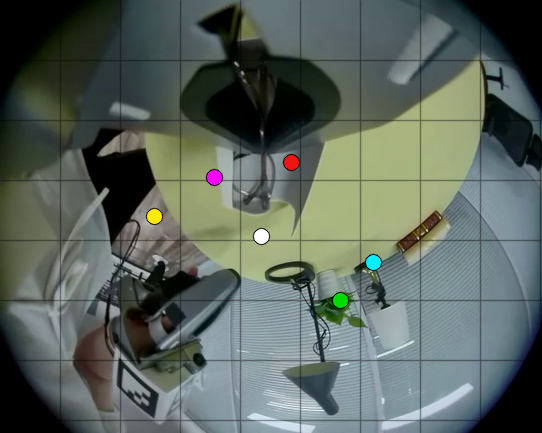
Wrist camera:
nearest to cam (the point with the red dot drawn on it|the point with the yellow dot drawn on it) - the point with the red dot drawn on it
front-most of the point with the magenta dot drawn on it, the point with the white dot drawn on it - the point with the magenta dot drawn on it
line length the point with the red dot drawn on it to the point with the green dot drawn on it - 448 millimeters
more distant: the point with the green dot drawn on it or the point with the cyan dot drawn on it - the point with the cyan dot drawn on it
